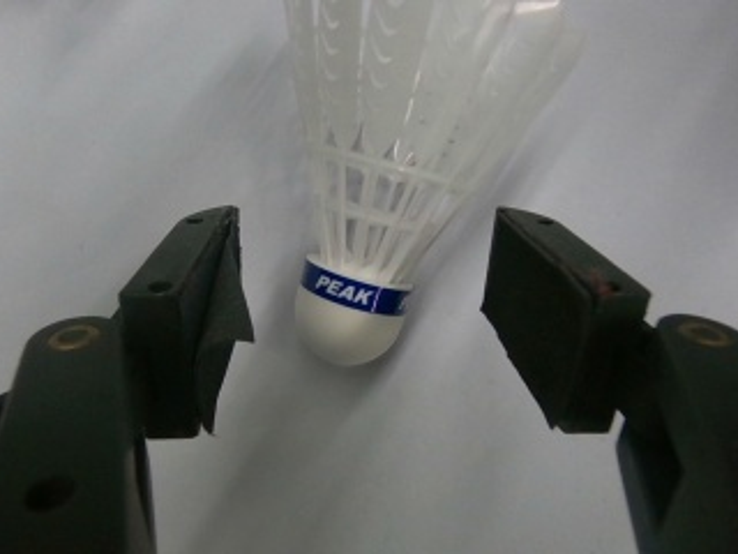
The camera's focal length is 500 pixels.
The nearer to the camera, of the spot at pixel x=241, y=532 and the white feather shuttlecock at x=395, y=171, is the white feather shuttlecock at x=395, y=171.
The spot at pixel x=238, y=107 and the spot at pixel x=446, y=139 differ in depth, and the closer of them is the spot at pixel x=446, y=139.
The distance from the spot at pixel x=238, y=107 to the white feather shuttlecock at x=395, y=171 is 6 cm.
Looking through the camera, the spot at pixel x=586, y=460 is about 14 cm away.
The estimated depth of the spot at pixel x=503, y=465 from the camera is 13 cm.
A string stretched from the spot at pixel x=729, y=100 to the spot at pixel x=586, y=460 would measure 11 cm.
